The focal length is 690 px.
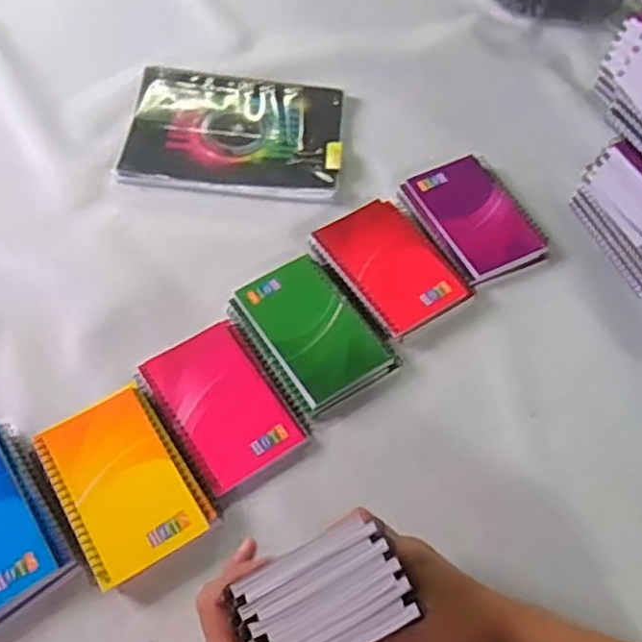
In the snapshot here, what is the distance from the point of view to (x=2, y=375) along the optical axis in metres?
0.565

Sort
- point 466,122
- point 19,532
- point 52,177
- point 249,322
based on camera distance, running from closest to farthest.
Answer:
point 19,532 → point 249,322 → point 52,177 → point 466,122

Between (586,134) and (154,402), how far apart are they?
1.719ft

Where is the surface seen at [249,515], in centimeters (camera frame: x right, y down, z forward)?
(-5.4, 14.6, 51.5)

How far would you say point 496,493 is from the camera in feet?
1.768

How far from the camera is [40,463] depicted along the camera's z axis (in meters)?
0.517

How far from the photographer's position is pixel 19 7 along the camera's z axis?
2.566 ft

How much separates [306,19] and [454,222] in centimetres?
32.8

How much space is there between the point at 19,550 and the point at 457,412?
0.343m

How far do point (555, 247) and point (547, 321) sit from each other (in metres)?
0.083

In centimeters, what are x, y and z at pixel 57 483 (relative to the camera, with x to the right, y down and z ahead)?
(-19.3, 11.9, 50.5)

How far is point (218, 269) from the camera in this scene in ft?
2.077

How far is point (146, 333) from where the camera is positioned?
1.948 ft

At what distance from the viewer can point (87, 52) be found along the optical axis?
0.757m

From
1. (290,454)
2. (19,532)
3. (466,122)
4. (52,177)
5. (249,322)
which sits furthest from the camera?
(466,122)

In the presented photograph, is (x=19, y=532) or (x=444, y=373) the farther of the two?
(x=444, y=373)

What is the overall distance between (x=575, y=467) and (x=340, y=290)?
24.4 centimetres

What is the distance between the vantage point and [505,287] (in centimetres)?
62.2

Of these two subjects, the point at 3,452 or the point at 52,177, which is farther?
the point at 52,177

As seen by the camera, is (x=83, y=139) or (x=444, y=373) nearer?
(x=444, y=373)

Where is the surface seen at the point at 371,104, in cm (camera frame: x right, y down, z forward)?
(5.4, -23.2, 73.6)

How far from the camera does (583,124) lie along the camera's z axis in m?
0.739

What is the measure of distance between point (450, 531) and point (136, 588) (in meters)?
0.233
